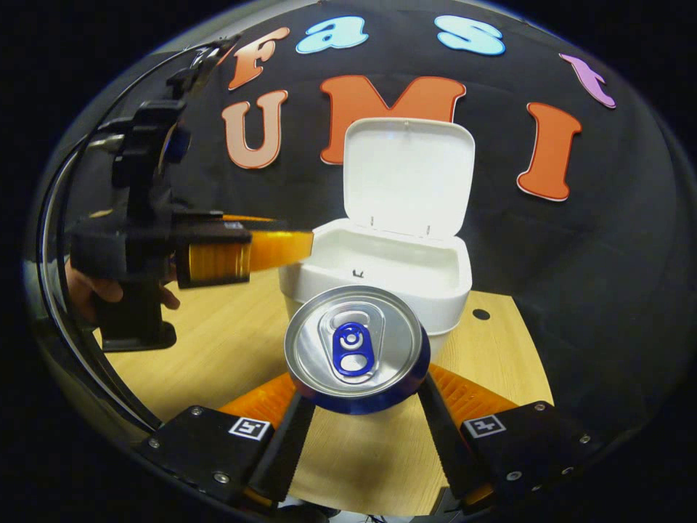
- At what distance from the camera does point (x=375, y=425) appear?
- That's 0.268 metres.
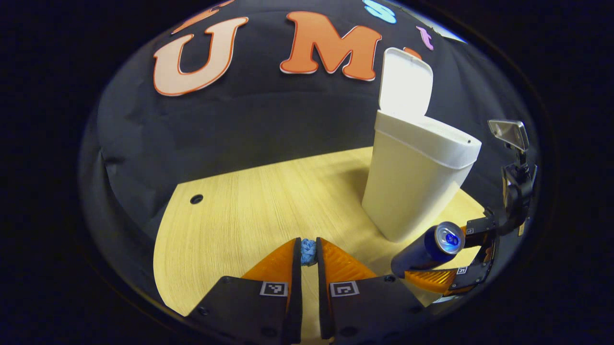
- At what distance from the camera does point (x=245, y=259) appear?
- That's 0.281 metres.
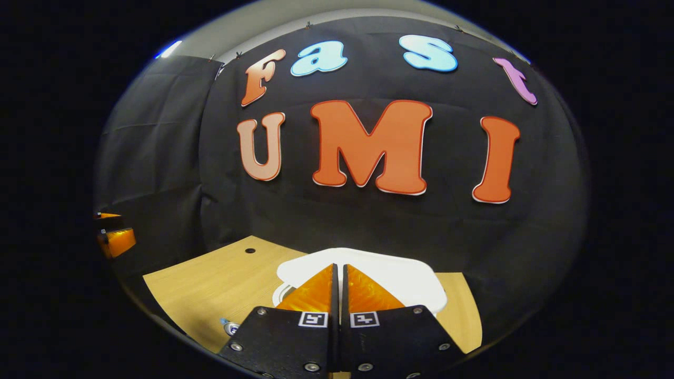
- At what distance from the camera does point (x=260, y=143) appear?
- That's 0.559 metres.
